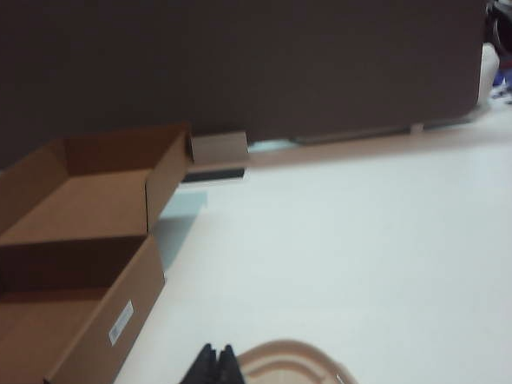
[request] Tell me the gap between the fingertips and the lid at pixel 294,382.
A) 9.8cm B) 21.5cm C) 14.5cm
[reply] B) 21.5cm
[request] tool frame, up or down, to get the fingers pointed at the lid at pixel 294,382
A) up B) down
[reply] B) down
